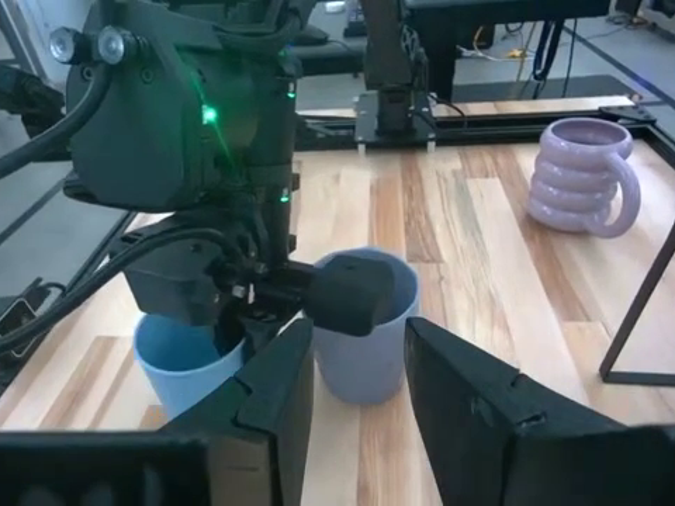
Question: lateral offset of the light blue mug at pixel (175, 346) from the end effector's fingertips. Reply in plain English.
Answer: Should be 0.120 metres to the left.

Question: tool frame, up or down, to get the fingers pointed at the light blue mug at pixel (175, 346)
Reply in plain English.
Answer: It's down.

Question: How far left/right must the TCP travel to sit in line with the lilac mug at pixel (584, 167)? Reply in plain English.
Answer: Approximately 0.260 metres to the right.

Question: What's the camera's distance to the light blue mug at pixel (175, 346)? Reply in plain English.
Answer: Its depth is about 0.355 metres.

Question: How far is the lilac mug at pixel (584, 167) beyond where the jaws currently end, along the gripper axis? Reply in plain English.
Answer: About 0.366 metres along the axis.

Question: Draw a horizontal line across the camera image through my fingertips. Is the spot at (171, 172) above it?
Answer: Yes.

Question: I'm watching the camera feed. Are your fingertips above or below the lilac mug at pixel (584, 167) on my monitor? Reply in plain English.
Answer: In the 2D image, the fingertips are below the lilac mug at pixel (584, 167).

